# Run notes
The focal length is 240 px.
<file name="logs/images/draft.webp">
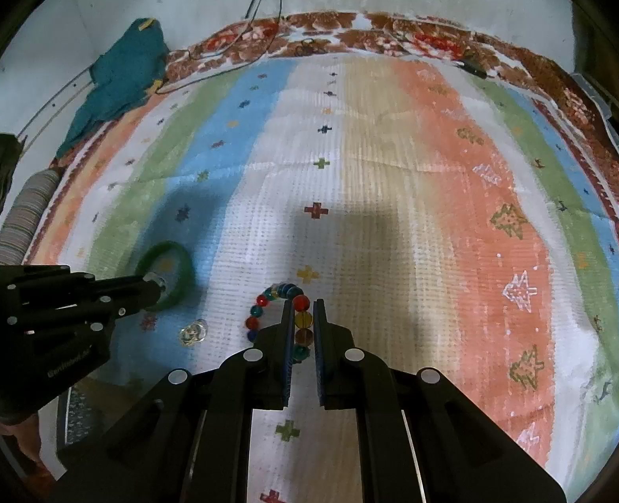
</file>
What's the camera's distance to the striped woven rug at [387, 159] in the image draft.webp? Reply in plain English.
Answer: Maybe 23 centimeters.
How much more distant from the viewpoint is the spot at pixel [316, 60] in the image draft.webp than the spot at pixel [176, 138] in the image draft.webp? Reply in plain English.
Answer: About 10 centimeters further away.
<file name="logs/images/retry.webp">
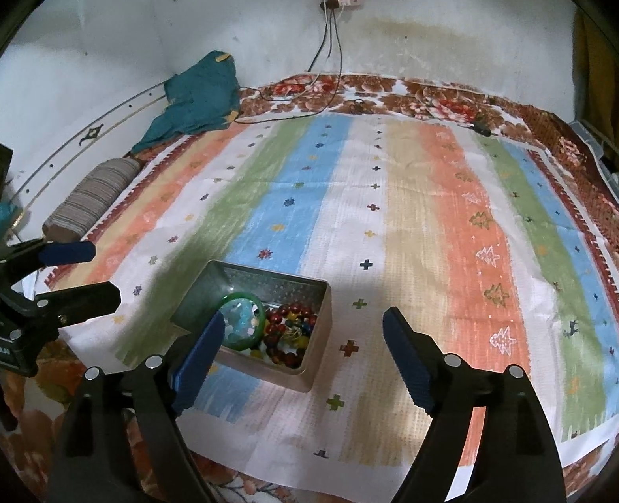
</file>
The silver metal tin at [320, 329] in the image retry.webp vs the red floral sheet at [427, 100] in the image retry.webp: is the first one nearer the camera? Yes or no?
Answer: yes
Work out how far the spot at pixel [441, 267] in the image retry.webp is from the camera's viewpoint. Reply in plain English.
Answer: About 29 centimeters from the camera.
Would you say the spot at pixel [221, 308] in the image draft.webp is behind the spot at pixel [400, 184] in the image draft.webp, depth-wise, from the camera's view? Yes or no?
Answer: no
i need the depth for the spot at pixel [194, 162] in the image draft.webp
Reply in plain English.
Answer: 27 centimeters from the camera.
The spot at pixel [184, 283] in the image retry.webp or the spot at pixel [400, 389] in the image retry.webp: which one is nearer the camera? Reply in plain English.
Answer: The spot at pixel [400, 389] in the image retry.webp sits closer.
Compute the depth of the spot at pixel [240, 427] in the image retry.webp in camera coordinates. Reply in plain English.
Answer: That's 17 centimeters.
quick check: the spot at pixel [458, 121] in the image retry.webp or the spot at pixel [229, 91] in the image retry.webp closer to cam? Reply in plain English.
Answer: The spot at pixel [458, 121] in the image retry.webp, by the look of it.
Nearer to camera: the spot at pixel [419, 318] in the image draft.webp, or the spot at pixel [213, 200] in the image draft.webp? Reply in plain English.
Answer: The spot at pixel [419, 318] in the image draft.webp is nearer.
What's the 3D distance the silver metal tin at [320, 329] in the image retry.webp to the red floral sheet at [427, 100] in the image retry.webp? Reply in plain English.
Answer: Roughly 89 centimeters.
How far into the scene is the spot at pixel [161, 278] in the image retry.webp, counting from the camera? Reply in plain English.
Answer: The camera is 32 centimeters from the spot at pixel [161, 278] in the image retry.webp.
